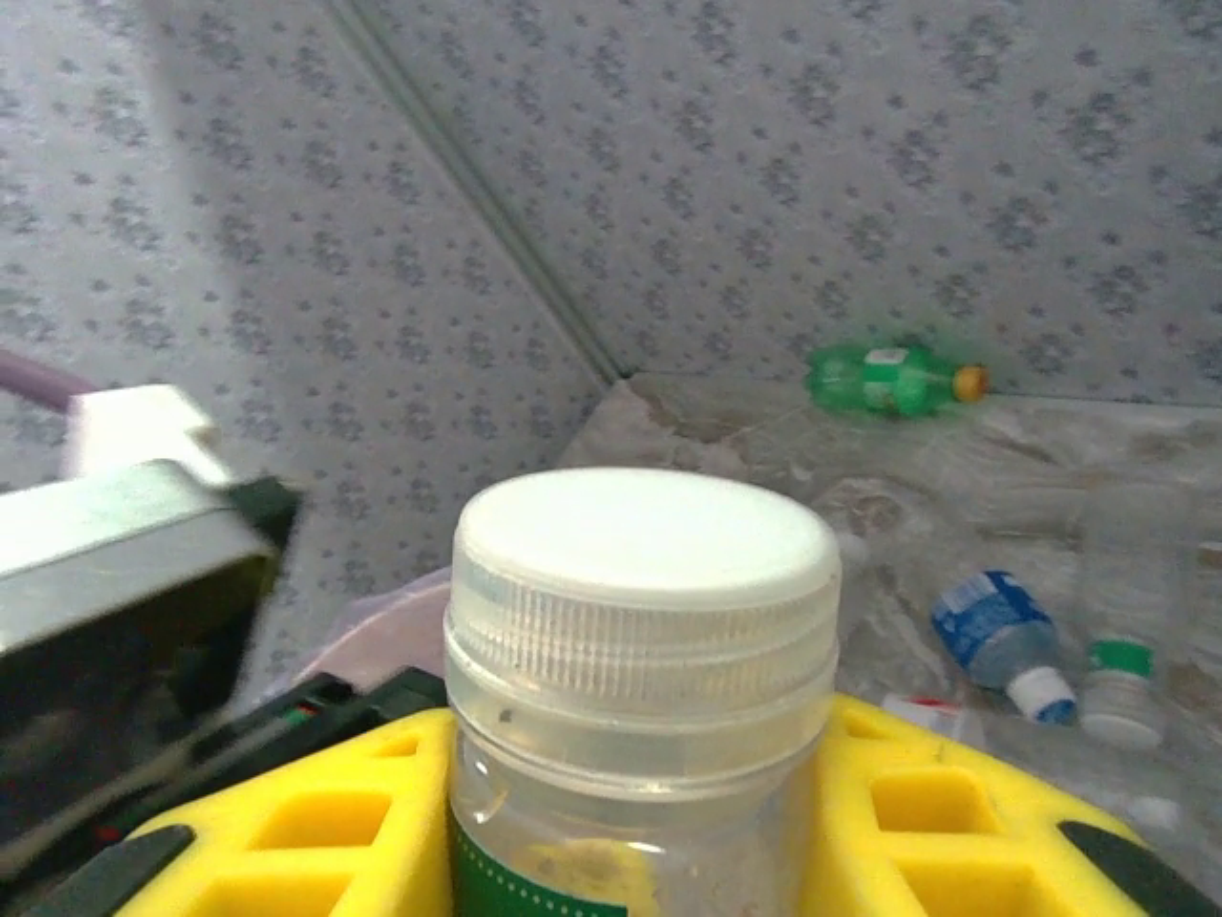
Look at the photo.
What's your best estimate of how long the green bottle is? (Unit: cm) Round it. 16 centimeters
If you measured straight from the blue label at 986,602 to the green bottle at 888,381 with a ruler, what would you get? (Unit: cm) Round it. 25 centimeters
Could you check which is nearer to the camera, the green bottle or the blue label? The blue label
will need to grip the green bottle, how wide is it
(Unit: cm) Round it. 6 centimeters
